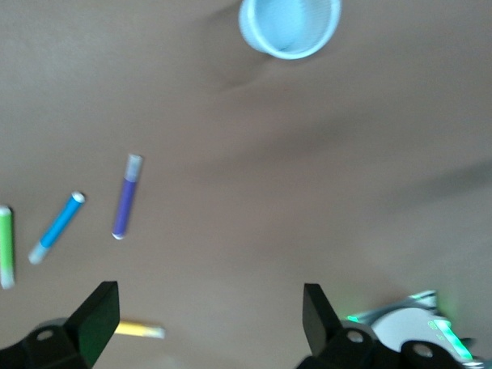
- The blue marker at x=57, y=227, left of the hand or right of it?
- Left
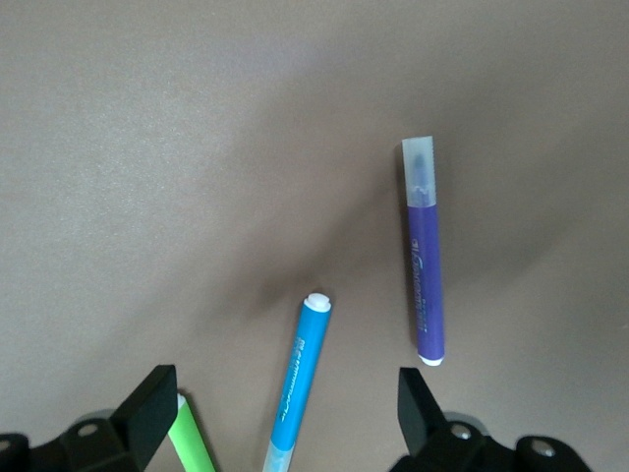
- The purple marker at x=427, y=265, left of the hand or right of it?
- Right
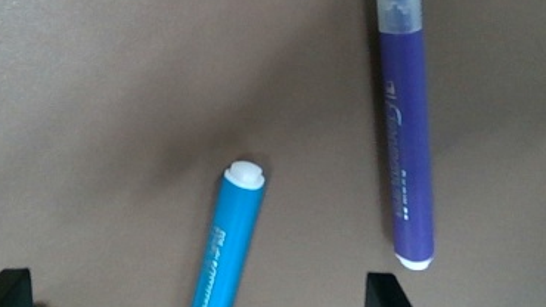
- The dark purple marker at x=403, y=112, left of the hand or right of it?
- Right
